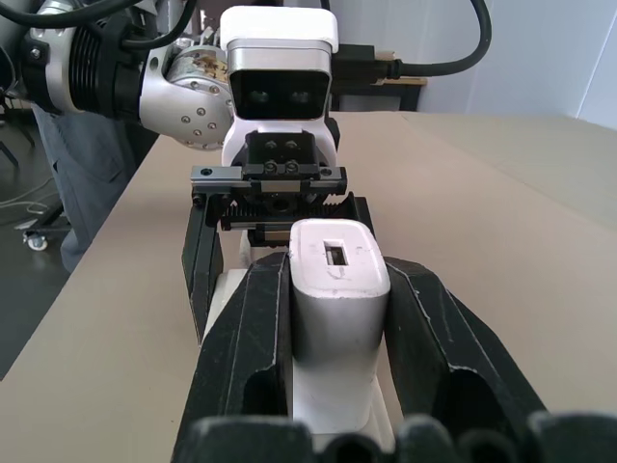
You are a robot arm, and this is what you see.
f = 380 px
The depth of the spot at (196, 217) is 7 inches.
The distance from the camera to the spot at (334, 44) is 6 inches.
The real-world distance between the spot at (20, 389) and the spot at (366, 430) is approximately 5 inches.
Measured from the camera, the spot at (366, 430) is 4 inches away.
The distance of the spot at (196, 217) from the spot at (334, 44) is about 4 inches.
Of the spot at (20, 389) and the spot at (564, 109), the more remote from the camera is the spot at (564, 109).
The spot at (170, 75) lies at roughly 9 inches from the camera.
